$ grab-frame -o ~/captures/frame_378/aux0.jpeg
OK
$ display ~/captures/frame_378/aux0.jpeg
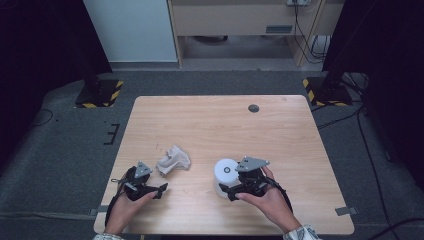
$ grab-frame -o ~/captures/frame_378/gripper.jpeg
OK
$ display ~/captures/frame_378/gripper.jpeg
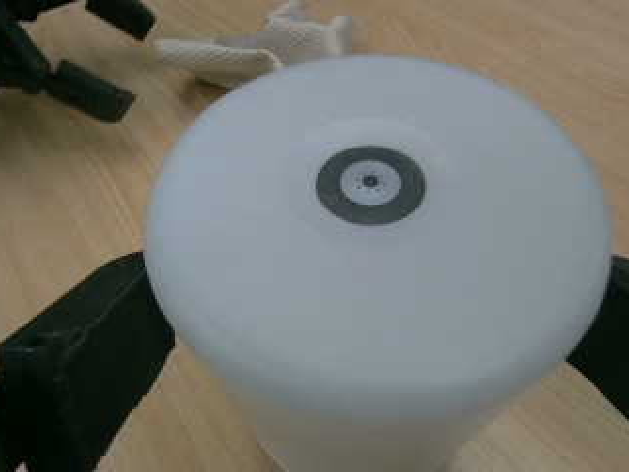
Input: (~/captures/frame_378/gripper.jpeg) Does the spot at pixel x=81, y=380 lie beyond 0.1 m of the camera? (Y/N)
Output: N.
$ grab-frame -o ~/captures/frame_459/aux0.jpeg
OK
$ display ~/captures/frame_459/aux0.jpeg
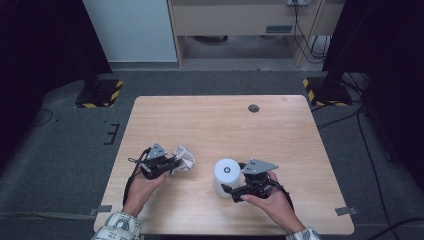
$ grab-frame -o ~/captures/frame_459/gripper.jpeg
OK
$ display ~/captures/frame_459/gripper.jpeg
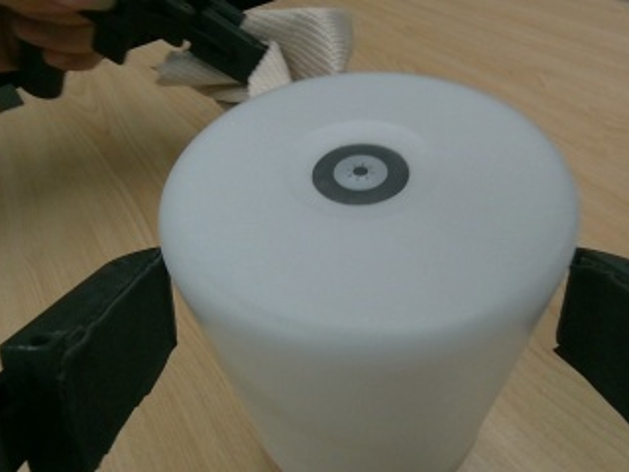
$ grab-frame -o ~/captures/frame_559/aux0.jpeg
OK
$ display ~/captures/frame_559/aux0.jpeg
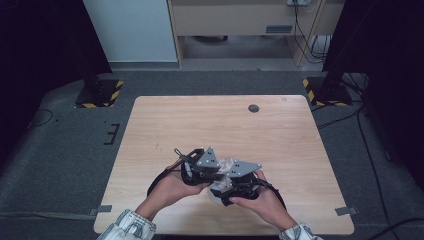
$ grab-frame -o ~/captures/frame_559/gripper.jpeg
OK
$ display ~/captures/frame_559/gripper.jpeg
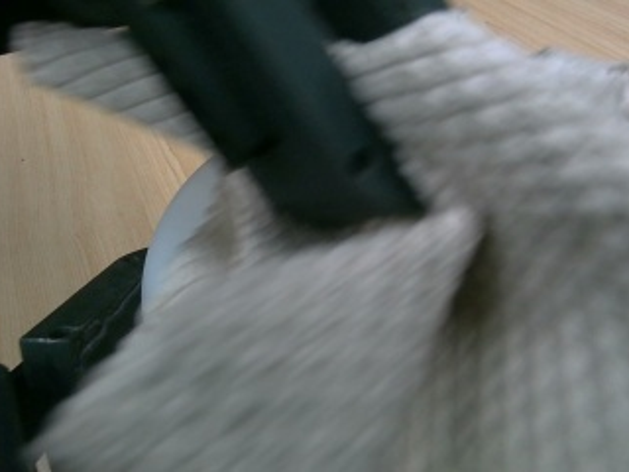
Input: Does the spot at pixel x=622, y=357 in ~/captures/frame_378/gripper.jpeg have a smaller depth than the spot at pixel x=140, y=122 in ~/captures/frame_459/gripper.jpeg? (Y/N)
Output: Y.
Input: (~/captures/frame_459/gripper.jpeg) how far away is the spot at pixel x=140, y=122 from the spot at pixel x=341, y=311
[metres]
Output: 0.328 m.
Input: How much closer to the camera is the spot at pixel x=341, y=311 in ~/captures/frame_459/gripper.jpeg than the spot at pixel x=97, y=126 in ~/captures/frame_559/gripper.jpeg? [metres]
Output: 0.242 m.
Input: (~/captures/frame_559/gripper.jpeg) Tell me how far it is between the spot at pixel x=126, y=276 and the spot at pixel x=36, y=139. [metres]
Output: 0.267 m.
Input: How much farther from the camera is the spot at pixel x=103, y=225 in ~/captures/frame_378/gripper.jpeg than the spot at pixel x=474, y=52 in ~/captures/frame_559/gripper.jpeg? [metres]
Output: 0.187 m.
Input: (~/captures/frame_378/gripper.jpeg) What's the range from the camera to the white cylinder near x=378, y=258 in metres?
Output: 0.061 m.
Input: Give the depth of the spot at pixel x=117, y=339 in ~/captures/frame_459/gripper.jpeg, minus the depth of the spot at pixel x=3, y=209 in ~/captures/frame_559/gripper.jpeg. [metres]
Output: -0.184 m.
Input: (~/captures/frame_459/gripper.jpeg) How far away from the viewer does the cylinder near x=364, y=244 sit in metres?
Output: 0.064 m.
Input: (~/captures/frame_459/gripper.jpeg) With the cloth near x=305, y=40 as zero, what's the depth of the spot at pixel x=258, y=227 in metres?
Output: -0.152 m.
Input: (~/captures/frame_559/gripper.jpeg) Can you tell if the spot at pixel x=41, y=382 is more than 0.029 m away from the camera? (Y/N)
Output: Y.
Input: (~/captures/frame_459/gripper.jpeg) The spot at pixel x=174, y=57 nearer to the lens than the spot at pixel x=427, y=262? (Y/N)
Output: N.
